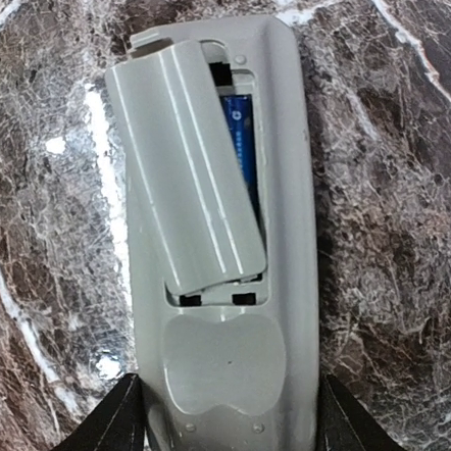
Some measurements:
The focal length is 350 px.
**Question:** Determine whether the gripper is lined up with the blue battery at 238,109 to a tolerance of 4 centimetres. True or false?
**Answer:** false

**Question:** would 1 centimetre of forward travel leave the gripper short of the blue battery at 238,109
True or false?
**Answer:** true

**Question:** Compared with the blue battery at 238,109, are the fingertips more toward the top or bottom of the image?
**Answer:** bottom

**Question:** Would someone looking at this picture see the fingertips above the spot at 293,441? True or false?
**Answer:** true

